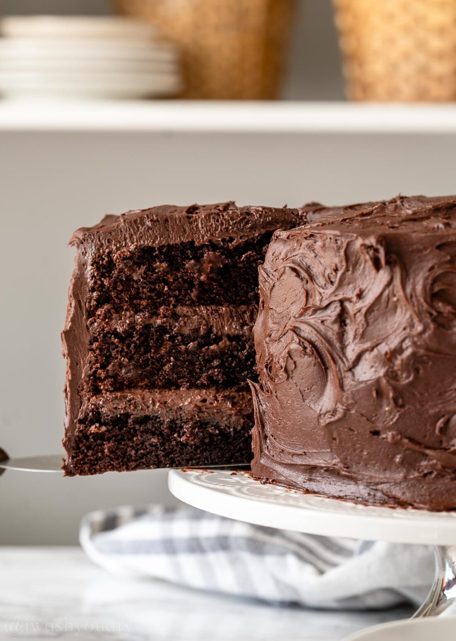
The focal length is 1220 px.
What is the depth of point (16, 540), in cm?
76.6
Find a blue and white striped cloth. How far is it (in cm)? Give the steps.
Position in the image: (257, 559)
Edges: (80, 534), (429, 582)
Size in pixels = sqrt((429 - 80)**2 + (582 - 534)**2) = 352 px
True size ~ 18.6 cm
Depth = focal length * true size / size in pixels = 1220 * 18.6 / 352 = 64.5 cm
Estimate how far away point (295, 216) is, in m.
0.57
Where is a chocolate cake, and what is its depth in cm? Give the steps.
Position in the image: (164, 337)
Edges: (126, 468), (201, 206)
Size in pixels = sqrt((201 - 126)**2 + (468 - 206)**2) = 273 px
True size ~ 13.0 cm
Depth = focal length * true size / size in pixels = 1220 * 13.0 / 273 = 58.1 cm
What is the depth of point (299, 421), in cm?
50.8
